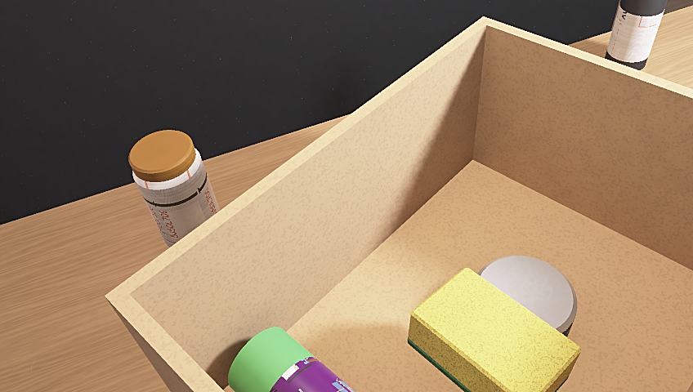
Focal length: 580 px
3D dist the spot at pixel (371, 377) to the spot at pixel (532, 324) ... 0.141 m.
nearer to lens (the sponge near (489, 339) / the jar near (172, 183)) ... The sponge.
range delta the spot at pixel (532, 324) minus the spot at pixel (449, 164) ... -0.189 m.
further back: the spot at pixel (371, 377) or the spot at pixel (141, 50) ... The spot at pixel (141, 50).
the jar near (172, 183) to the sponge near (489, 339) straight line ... 0.301 m.
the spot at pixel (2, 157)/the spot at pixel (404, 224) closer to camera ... The spot at pixel (404, 224).
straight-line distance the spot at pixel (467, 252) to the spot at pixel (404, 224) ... 0.069 m.
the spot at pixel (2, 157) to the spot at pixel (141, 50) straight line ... 0.303 m.
